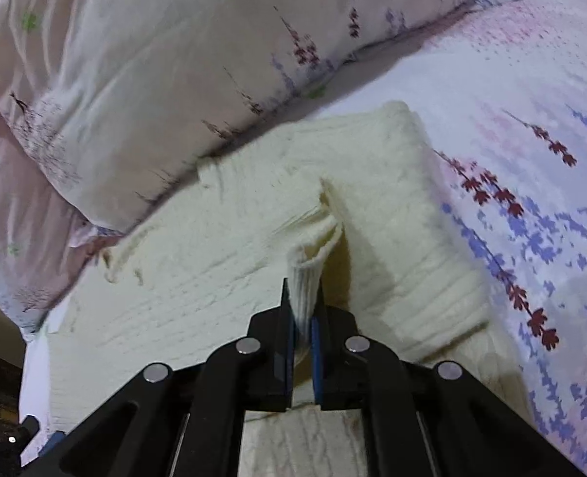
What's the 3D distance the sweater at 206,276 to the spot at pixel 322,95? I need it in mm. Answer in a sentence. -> A straight line from the sweater at 206,276 to the spot at pixel 322,95 would be 189 mm long.
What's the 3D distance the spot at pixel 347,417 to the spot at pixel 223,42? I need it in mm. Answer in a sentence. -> A straight line from the spot at pixel 347,417 to the spot at pixel 223,42 would be 242 mm long.
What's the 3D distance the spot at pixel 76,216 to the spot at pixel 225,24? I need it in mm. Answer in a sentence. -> A straight line from the spot at pixel 76,216 to the spot at pixel 225,24 would be 344 mm long.
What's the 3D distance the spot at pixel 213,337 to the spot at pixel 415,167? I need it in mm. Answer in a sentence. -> A straight line from the spot at pixel 213,337 to the spot at pixel 415,167 would be 145 mm long.
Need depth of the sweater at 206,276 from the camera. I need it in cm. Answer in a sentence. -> The sweater at 206,276 appears at a camera distance of 19.4 cm.
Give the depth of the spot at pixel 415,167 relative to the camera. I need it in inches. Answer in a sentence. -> The camera sees the spot at pixel 415,167 at a depth of 5.3 in.
